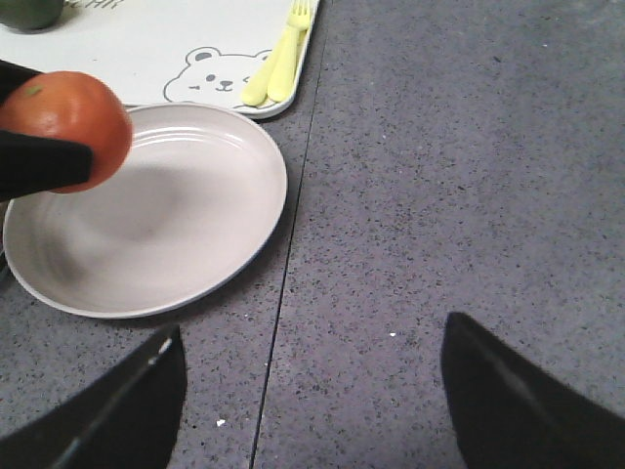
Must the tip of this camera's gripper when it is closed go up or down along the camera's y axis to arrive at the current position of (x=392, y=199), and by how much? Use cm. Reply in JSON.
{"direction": "up", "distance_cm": 5.0}

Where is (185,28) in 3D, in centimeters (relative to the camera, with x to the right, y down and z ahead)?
(-13.5, -21.0, 52.4)

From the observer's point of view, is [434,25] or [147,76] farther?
[434,25]

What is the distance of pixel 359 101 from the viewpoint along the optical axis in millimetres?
442

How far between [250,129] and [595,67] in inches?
12.93

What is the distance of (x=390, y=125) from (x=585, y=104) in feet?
0.560

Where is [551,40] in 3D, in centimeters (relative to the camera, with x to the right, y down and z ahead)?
(24.2, -18.2, 48.5)

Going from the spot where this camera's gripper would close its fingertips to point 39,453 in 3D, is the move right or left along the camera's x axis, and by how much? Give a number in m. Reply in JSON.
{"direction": "left", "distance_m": 0.039}

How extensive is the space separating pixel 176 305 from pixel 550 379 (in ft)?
0.790

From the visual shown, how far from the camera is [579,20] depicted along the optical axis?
0.504 meters

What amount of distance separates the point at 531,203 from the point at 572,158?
0.206ft

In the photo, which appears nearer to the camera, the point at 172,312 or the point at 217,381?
the point at 217,381

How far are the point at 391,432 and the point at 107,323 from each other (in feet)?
0.620

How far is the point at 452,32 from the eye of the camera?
0.502 meters

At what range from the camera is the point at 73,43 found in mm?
517

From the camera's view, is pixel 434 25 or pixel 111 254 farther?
pixel 434 25

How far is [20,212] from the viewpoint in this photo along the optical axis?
0.346 m

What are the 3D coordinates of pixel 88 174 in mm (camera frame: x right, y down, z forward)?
(-117, -26, 256)

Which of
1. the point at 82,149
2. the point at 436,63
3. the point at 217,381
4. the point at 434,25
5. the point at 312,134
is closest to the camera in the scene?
the point at 82,149

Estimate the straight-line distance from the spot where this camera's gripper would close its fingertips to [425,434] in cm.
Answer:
17.6

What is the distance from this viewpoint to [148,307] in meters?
0.302

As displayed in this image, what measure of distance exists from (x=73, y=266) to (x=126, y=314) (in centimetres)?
8.7

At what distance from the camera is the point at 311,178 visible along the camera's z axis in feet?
1.265

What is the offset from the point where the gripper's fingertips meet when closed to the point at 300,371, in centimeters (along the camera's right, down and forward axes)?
(-0.8, 5.6, 16.9)

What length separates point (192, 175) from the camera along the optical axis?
15.35 inches

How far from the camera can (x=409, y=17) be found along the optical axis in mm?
525

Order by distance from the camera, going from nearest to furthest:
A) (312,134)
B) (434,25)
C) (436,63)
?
(312,134) < (436,63) < (434,25)
